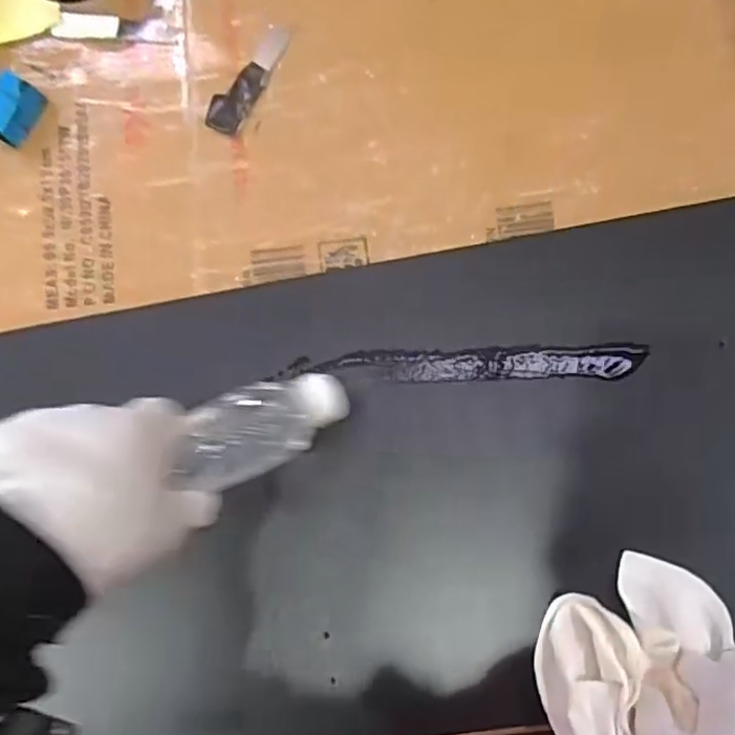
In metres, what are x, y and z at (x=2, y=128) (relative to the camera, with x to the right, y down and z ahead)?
(-0.268, -0.174, 0.615)

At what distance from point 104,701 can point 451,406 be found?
13.09 inches

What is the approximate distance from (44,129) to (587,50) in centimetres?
43.1

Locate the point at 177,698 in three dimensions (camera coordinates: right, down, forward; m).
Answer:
(-0.136, 0.245, 0.498)

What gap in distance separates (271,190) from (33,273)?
0.20 meters

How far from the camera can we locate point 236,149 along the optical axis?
585mm

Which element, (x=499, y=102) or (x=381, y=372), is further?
(x=499, y=102)

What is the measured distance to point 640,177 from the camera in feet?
1.65

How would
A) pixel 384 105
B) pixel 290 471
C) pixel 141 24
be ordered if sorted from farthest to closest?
1. pixel 141 24
2. pixel 384 105
3. pixel 290 471

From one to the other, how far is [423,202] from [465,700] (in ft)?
1.21

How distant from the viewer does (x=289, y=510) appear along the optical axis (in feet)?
1.66

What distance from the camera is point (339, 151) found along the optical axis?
56.5cm

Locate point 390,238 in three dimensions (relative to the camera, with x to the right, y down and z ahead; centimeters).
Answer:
(2.3, -9.4, 54.5)

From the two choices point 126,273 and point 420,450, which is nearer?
point 420,450

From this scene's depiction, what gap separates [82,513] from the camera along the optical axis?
341 mm

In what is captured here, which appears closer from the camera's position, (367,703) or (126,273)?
(367,703)

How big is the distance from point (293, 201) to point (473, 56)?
177mm

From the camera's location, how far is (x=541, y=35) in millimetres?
545

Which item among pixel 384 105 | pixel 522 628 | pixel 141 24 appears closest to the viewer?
pixel 522 628

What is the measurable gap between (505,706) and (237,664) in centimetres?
20.0

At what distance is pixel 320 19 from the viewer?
58.7cm

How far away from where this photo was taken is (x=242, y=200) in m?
0.58

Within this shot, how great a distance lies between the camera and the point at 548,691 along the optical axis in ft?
1.30
